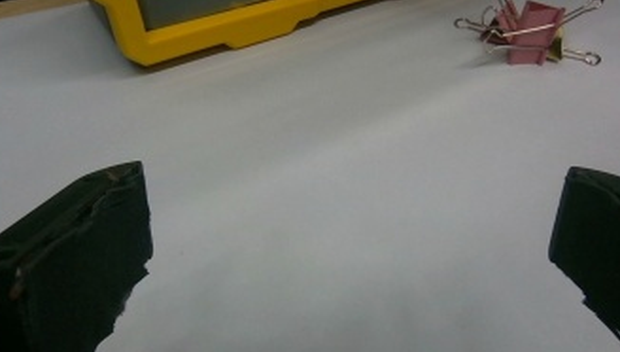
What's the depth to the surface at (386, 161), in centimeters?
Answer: 23.1
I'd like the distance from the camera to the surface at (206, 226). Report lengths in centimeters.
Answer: 19.8
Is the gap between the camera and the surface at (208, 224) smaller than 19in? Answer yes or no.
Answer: Yes
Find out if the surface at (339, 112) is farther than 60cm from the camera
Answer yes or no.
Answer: No
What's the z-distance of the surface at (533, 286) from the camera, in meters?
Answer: 0.179
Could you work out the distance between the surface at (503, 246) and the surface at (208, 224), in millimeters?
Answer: 140
